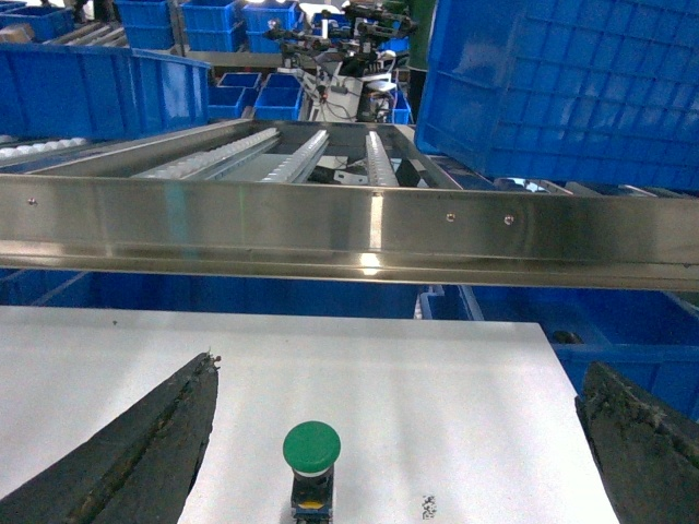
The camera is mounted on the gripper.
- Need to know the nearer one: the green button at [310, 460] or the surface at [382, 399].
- The green button at [310, 460] is closest.
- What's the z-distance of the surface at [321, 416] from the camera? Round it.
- I'd estimate 40 cm.
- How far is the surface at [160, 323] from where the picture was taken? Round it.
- The depth is 51 cm.
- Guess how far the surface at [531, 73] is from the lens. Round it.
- About 44 cm.
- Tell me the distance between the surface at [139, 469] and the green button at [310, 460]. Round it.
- Close to 23 cm.
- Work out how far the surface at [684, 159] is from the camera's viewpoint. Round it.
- Depth: 51 cm.
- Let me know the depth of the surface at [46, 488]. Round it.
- Maybe 6 cm.
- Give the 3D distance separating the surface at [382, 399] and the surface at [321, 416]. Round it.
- That's roughly 6 cm.
